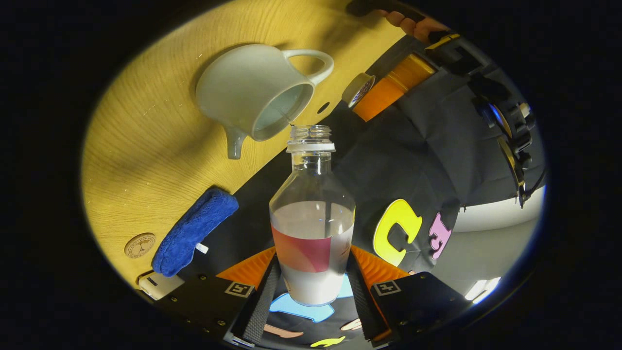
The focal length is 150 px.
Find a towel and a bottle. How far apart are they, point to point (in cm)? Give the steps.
Towel: pixel (215, 207), depth ≈ 28.1 cm
Bottle: pixel (312, 202), depth ≈ 8.0 cm
Offset across the image ≈ 21.6 cm
Depth offset = 28.1 - 8.0 = 20.1 cm
Straight-line distance = √(offset across the image² + depth offset²) = √(21.6² + 20.1²) = 29.5 cm
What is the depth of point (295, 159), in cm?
9.0
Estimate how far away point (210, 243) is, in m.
0.358
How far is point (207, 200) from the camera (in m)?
0.253
